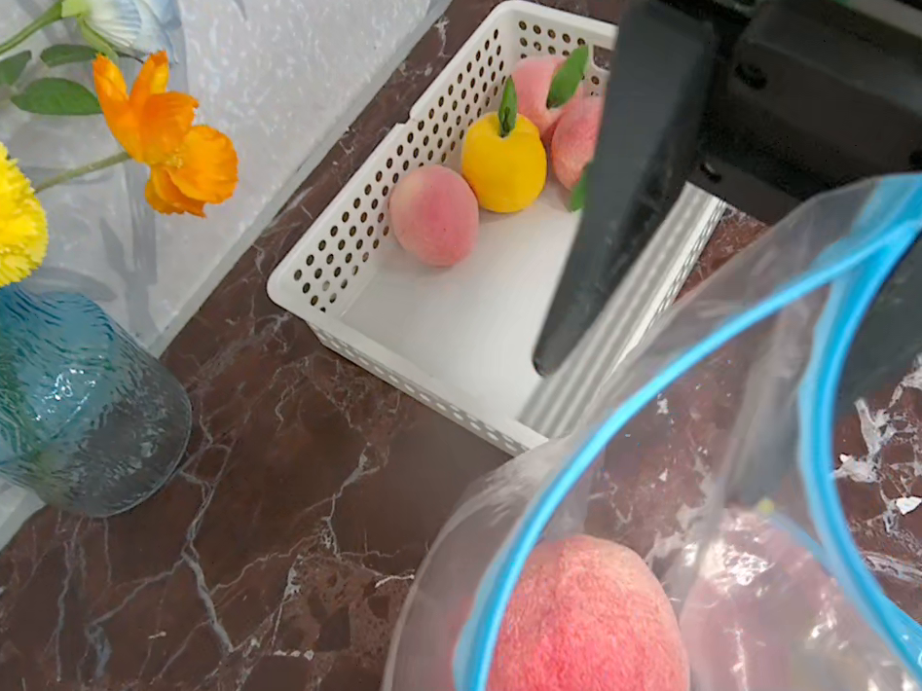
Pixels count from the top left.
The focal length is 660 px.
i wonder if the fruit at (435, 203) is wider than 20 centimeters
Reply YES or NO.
NO
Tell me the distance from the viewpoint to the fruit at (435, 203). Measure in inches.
around 20.2 inches
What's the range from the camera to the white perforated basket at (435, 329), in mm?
around 533 millimeters
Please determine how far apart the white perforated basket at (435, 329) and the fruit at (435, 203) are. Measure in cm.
around 9.3 centimeters
